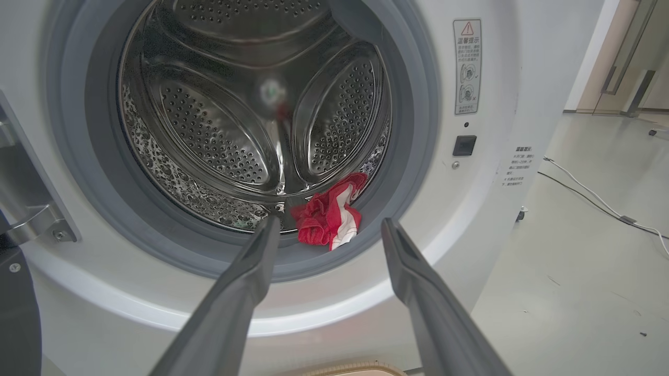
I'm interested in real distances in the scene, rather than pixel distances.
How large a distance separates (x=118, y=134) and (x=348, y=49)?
42.1 cm

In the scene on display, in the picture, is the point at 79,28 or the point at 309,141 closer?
the point at 79,28

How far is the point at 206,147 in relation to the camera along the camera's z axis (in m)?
0.560

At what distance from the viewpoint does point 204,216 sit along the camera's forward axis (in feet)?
1.017

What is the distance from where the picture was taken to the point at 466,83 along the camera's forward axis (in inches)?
8.83

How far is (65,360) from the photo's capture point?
0.288 meters

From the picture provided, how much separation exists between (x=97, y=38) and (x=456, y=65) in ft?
0.884

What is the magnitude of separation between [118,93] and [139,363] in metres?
0.322

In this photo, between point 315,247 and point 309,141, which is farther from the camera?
point 309,141

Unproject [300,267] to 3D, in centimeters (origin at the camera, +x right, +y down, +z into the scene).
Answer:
(-4.1, 7.9, 30.8)

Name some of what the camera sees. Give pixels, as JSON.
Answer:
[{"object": "white cable", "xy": [603, 203]}]

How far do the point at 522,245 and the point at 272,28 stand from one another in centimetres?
94.3

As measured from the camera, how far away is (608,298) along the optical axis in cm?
66.2

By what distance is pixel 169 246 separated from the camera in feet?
0.827

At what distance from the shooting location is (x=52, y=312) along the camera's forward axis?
0.794ft

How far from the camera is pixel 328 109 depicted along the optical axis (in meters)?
0.565

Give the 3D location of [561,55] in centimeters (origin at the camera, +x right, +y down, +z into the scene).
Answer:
(19.5, -12.7, 21.2)

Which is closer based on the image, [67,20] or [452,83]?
[67,20]
